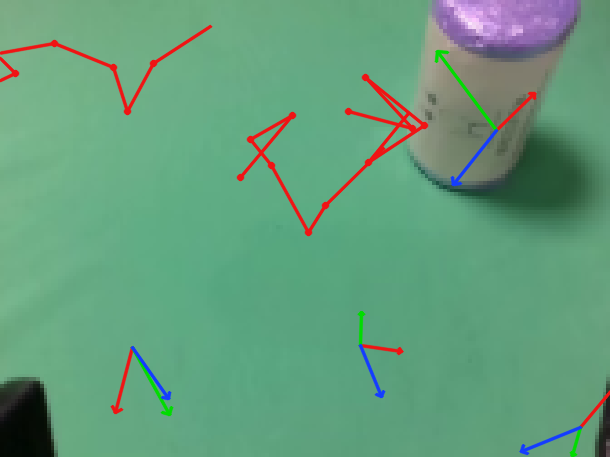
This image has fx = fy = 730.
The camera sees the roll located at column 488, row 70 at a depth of 0.336 metres.
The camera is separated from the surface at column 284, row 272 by 0.386 metres.
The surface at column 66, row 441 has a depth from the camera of 0.339 metres.
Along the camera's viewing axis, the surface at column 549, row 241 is 0.398 metres out.
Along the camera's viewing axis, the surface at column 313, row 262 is 0.390 metres out.
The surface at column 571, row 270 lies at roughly 0.389 metres from the camera.
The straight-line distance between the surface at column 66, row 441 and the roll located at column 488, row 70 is 0.257 metres.
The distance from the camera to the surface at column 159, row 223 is 0.401 metres.
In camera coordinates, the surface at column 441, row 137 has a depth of 0.386 metres.
